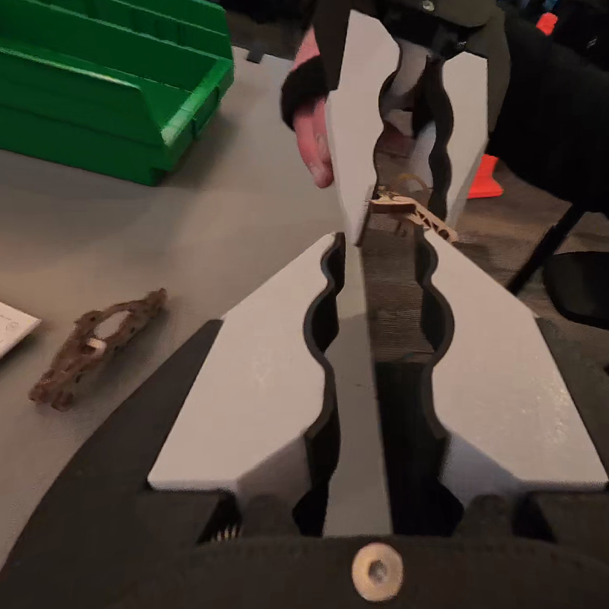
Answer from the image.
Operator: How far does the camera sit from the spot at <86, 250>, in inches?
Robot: Its depth is about 14.3 inches.
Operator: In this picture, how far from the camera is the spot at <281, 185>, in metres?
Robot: It's roughly 0.456 metres from the lens.
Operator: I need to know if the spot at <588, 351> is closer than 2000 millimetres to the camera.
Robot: Yes
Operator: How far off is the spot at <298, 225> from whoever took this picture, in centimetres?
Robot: The spot at <298, 225> sits about 42.3 centimetres away.
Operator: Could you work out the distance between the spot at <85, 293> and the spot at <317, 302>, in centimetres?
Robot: 28.5 centimetres
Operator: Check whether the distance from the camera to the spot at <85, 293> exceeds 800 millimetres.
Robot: No
